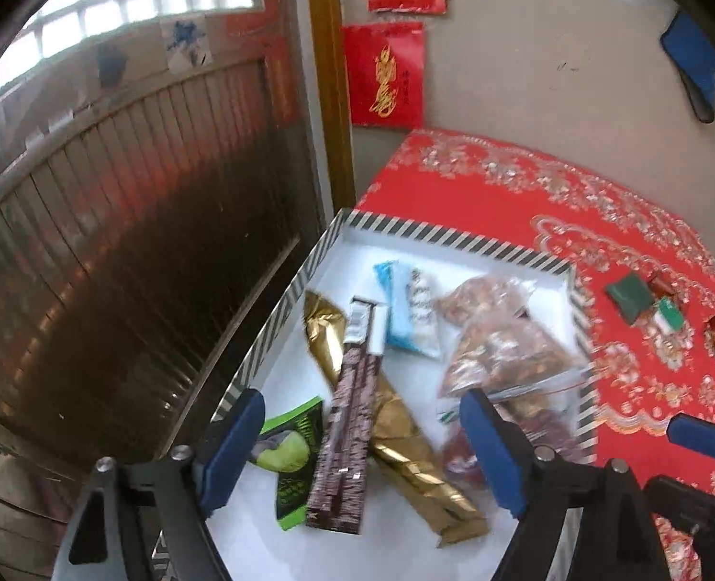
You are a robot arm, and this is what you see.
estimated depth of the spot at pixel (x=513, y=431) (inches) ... 3
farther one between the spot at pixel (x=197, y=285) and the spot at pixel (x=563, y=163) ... spot at pixel (x=563, y=163)
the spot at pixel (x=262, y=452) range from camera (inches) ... 5
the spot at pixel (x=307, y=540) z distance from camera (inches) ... 5
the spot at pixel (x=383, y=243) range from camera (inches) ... 11
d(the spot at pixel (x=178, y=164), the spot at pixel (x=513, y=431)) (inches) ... 17
